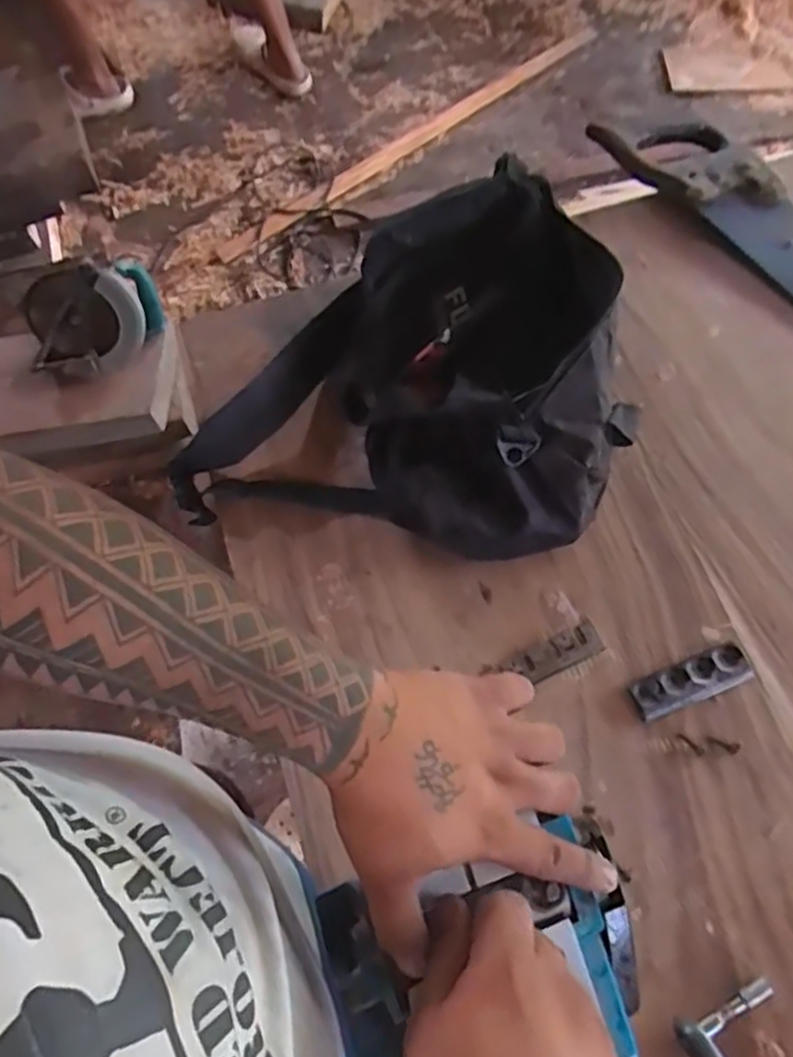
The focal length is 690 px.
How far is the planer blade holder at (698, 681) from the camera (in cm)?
59.0
